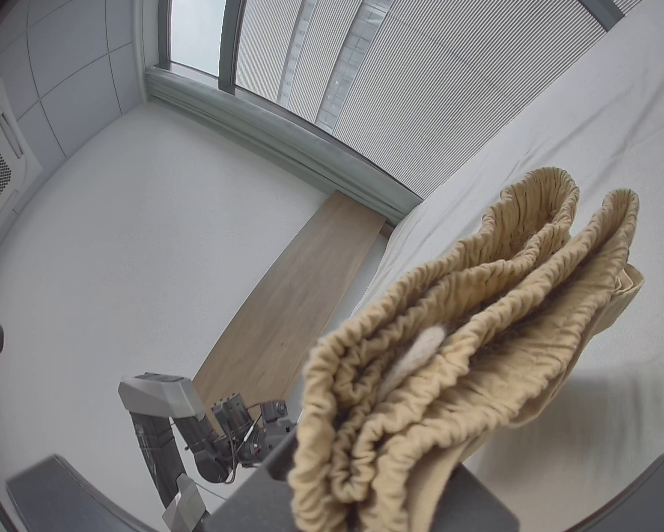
Is the surface at (313, 176) nearer the camera than the surface at (275, 267) is? Reply YES or NO. NO
Is the surface at (304, 142) nearer the camera than the surface at (275, 416) is? Reply YES or NO. NO
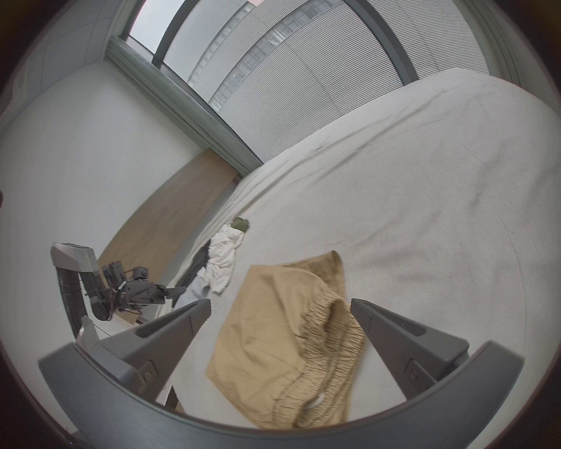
Is the surface at (268, 134) nearer the camera than the surface at (183, 241) is? Reply YES or NO. NO
Is the surface at (279, 237) nearer the camera than the surface at (195, 173) is? Reply YES or NO. YES
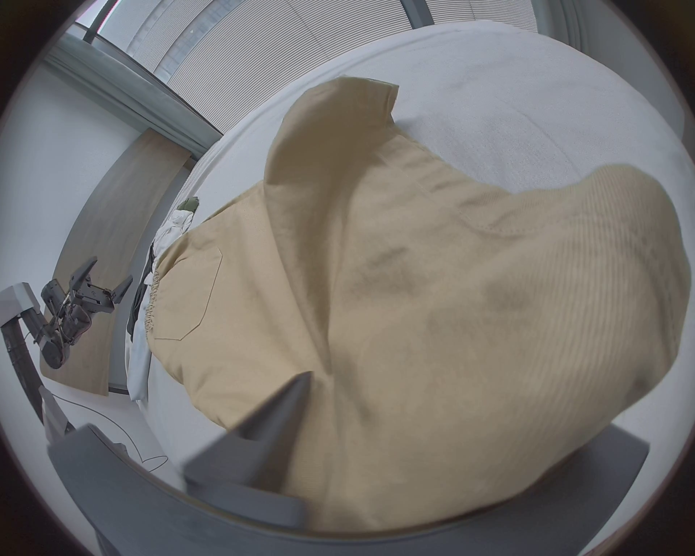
Is the surface at (240, 126) nearer the camera than the surface at (183, 329) is? Reply YES or NO. NO
Is the surface at (472, 138) nearer the camera than the surface at (207, 354) is? Reply YES or NO. YES
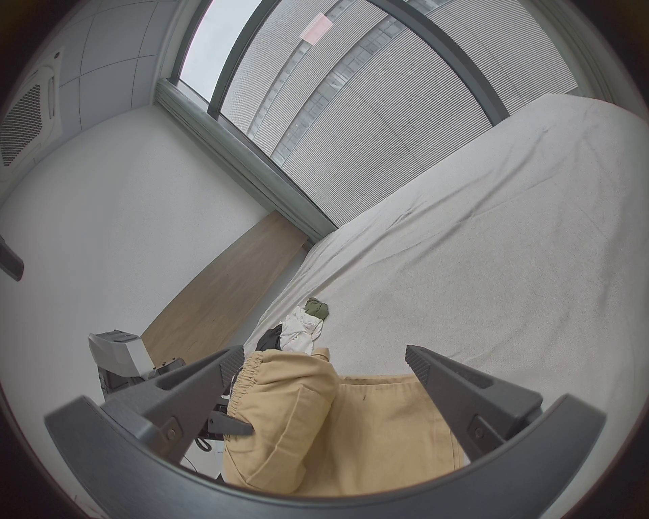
Is the surface at (265, 176) nearer the camera than the surface at (365, 270) is? Reply YES or NO. NO
Is the surface at (410, 358) nearer the camera than the surface at (445, 318) is? Reply YES or NO. YES
